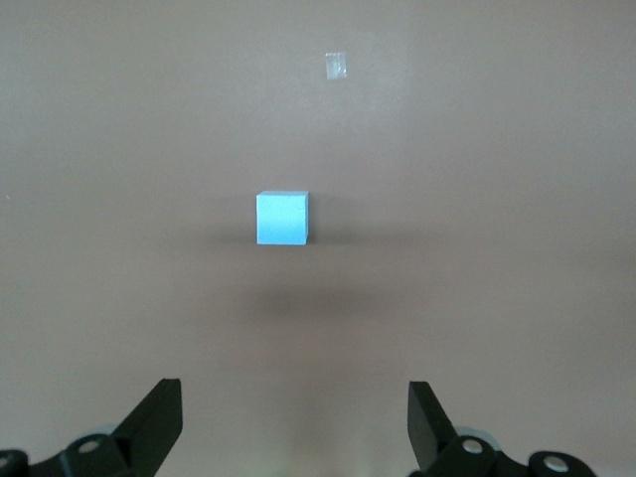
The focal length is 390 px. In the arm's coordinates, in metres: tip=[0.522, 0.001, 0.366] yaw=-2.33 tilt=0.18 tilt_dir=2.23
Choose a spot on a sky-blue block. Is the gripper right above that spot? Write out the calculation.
Sky-blue block: at (281, 209)
Where the gripper would land: (320, 218)
Error right in the picture ≈ -0.044 m
Error up in the picture ≈ 0.023 m
Picture right, in the arm's axes = (cos(yaw), sin(yaw)) = (cos(-2.33), sin(-2.33)) = (-0.688, -0.725)
Picture up, in the arm's axes = (-sin(yaw), cos(yaw)) = (0.725, -0.688)
Move = error right × picture right + error up × picture up = -0.044 × (-0.688, -0.725) + 0.023 × (0.725, -0.688) = (0.047, 0.016) m
Goal = tip + move = (0.522, 0.001) + (0.047, 0.016) = (0.569, 0.017) m
Distance to move = √(0.047² + 0.016²) = 0.050 m
Lined up (within 0.02 m)? 0.050 ≥ 0.02, so no
